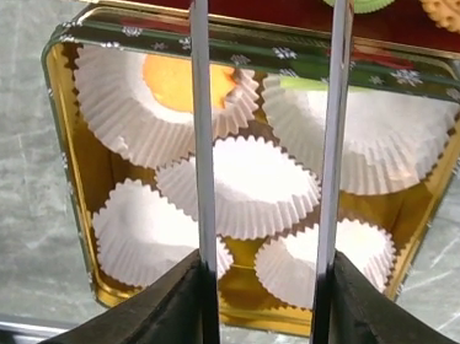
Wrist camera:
Taking x to grow rightward, would the offset dx = x_object - x_centre for the white paper cup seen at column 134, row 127 be positive or negative?
Negative
The white paper cup lands on which side, left or right, if the image is flipped top-to-bottom?
Left
